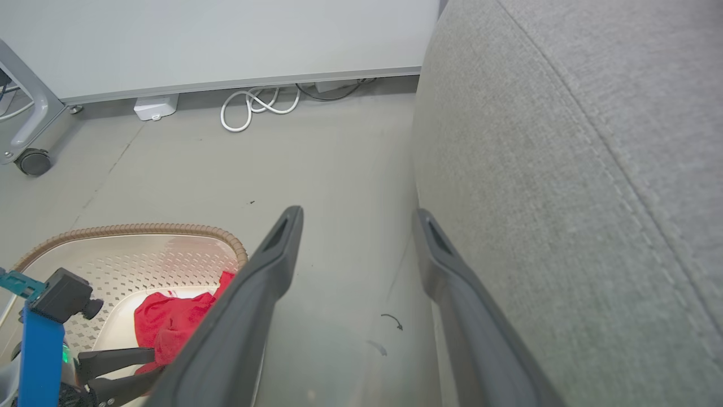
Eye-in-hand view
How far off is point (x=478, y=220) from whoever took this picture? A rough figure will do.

Roughly 17cm

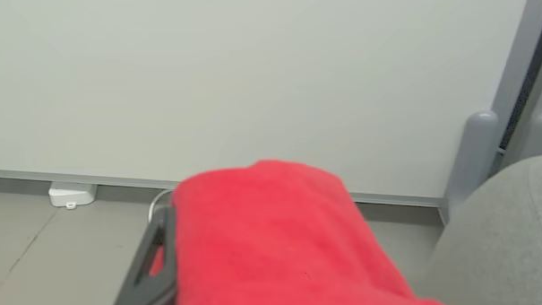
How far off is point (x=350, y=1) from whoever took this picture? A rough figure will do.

Roughly 61cm

